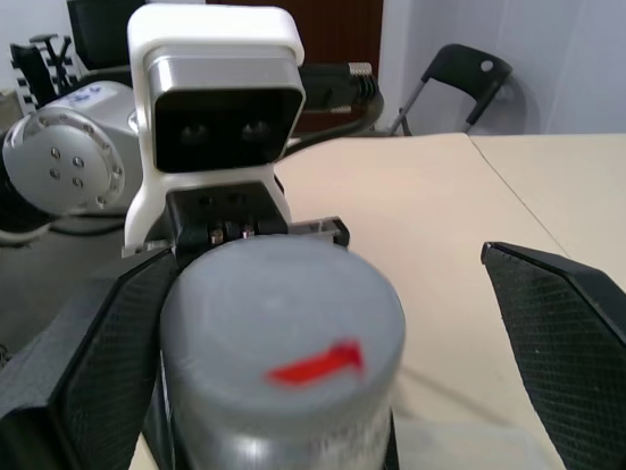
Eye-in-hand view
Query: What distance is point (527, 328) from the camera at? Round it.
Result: 9 centimeters.
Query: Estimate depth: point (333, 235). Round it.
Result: 16 centimeters.
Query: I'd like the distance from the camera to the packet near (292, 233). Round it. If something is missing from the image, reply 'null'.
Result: null
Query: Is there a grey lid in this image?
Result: Yes.
